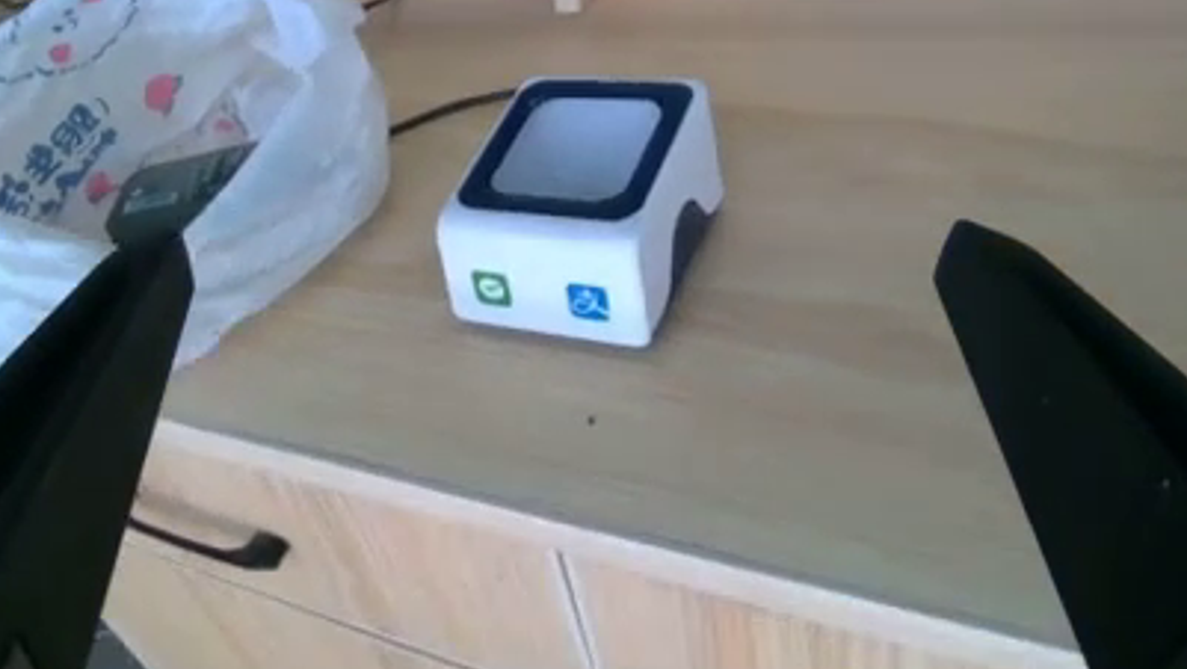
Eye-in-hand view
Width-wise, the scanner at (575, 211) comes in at 0.109 m.
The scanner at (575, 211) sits 0.378 m from the camera.
